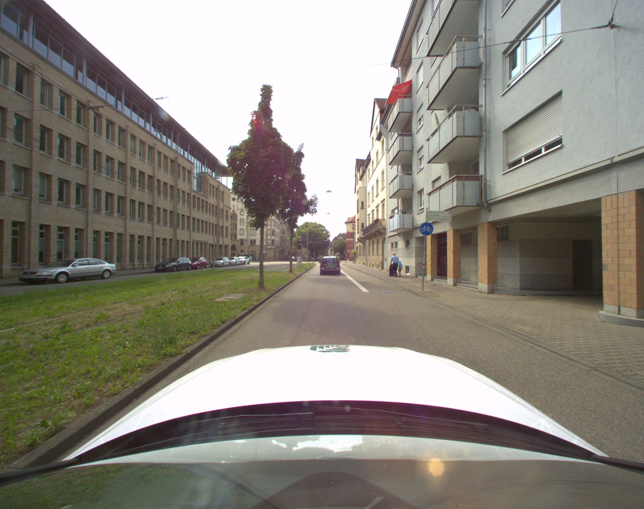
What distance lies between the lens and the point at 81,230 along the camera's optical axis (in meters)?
20.0

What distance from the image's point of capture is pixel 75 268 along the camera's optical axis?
14.9 meters

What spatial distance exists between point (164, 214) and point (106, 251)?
890 cm

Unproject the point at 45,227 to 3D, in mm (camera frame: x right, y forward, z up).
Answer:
(-22850, 20436, 2179)

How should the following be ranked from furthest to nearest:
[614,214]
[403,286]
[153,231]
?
[153,231]
[403,286]
[614,214]

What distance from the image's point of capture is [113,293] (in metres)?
9.50

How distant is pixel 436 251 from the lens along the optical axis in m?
17.1

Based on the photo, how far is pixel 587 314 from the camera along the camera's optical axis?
18.7ft

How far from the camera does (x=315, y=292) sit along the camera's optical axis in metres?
10.2

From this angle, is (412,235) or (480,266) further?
(412,235)

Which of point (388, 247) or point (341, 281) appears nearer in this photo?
point (341, 281)

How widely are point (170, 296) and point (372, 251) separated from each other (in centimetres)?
2778

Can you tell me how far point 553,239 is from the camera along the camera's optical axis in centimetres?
938

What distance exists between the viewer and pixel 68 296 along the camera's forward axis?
8777 mm

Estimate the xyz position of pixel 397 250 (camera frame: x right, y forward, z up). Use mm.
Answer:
(6770, 21565, 316)

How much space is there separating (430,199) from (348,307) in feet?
26.7

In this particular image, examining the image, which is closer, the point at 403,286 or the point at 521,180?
the point at 521,180

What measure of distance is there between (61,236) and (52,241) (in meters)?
3.40

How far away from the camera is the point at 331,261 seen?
66.0ft

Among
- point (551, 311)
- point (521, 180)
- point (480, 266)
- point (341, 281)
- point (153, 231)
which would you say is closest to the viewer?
point (551, 311)

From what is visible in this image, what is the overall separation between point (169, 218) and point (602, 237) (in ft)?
121

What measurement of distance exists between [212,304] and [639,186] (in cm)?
1040

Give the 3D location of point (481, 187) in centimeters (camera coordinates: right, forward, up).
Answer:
(649, 968, 270)
